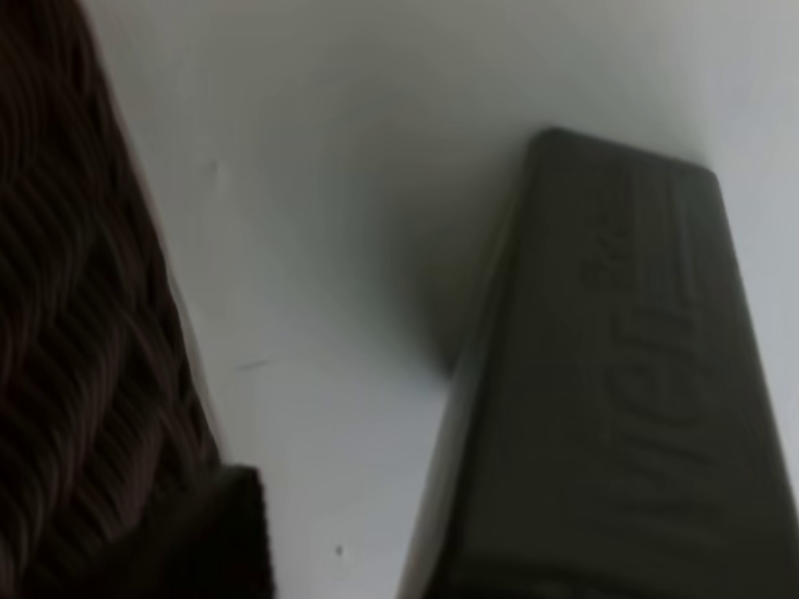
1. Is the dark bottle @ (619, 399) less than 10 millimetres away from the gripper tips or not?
nope
